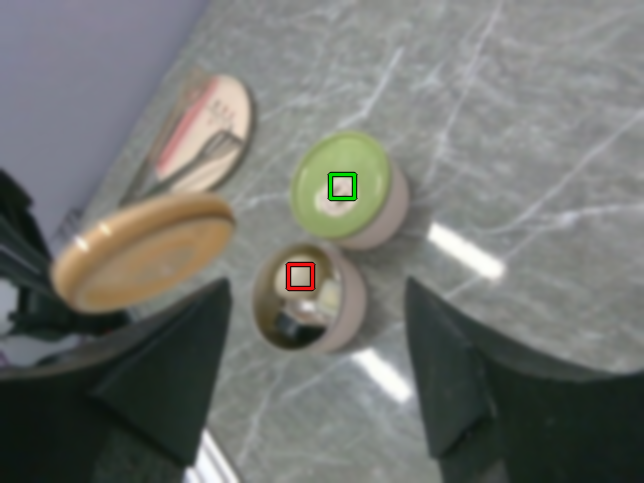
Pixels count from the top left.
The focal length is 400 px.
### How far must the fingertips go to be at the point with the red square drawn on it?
11.4in

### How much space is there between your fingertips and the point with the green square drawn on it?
10.5in

